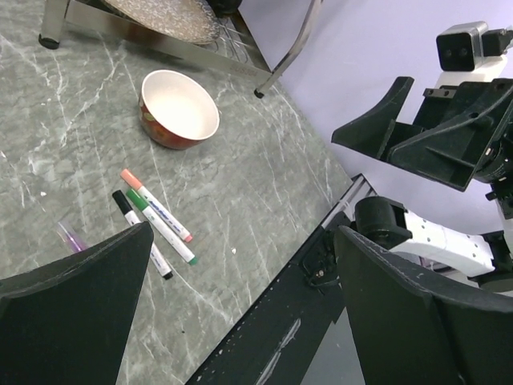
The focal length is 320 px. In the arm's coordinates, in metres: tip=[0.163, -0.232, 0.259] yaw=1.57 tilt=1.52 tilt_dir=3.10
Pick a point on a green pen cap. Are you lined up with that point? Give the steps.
Green pen cap: pixel (134, 196)
Where the gripper would land if lowered straight down: (99, 327)
Error right in the picture ≈ -0.005 m, after correcting for the viewing angle (in raw pixels, the point is right of the landing spot)
Error up in the picture ≈ 0.151 m
Picture right, in the arm's axes = (cos(yaw), sin(yaw)) = (cos(1.57), sin(1.57)) = (0.001, 1.000)
Picture up, in the arm's axes = (-sin(yaw), cos(yaw)) = (-1.000, 0.001)
Move = error right × picture right + error up × picture up = -0.005 × (0.001, 1.000) + 0.151 × (-1.000, 0.001) = (-0.151, -0.005) m
New position = tip + move = (0.163, -0.232) + (-0.151, -0.005) = (0.012, -0.237) m
Length of the move = √((-0.151)² + (-0.005)²) = 0.151 m
Lined up (within 0.02 m)? 0.151 ≥ 0.02, so no
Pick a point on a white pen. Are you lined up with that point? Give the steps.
White pen: pixel (159, 261)
Where the gripper would land if lowered straight down: (99, 327)
Error right in the picture ≈ 0.042 m
Error up in the picture ≈ 0.079 m
Picture right, in the arm's axes = (cos(yaw), sin(yaw)) = (cos(1.57), sin(1.57)) = (0.001, 1.000)
Picture up, in the arm's axes = (-sin(yaw), cos(yaw)) = (-1.000, 0.001)
Move = error right × picture right + error up × picture up = 0.042 × (0.001, 1.000) + 0.079 × (-1.000, 0.001) = (-0.079, 0.042) m
New position = tip + move = (0.163, -0.232) + (-0.079, 0.042) = (0.084, -0.190) m
Length of the move = √((-0.079)² + 0.042²) = 0.089 m
Lined up (within 0.02 m)? 0.089 ≥ 0.02, so no
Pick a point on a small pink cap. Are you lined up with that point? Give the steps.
Small pink cap: pixel (127, 176)
Where the gripper would land if lowered straight down: (99, 327)
Error right in the picture ≈ -0.021 m, after correcting for the viewing angle (in raw pixels, the point is right of the landing spot)
Error up in the picture ≈ 0.175 m
Picture right, in the arm's axes = (cos(yaw), sin(yaw)) = (cos(1.57), sin(1.57)) = (0.001, 1.000)
Picture up, in the arm's axes = (-sin(yaw), cos(yaw)) = (-1.000, 0.001)
Move = error right × picture right + error up × picture up = -0.021 × (0.001, 1.000) + 0.175 × (-1.000, 0.001) = (-0.175, -0.021) m
New position = tip + move = (0.163, -0.232) + (-0.175, -0.021) = (-0.012, -0.253) m
Length of the move = √((-0.175)² + (-0.021)²) = 0.176 m
Lined up (within 0.02 m)? 0.176 ≥ 0.02, so no
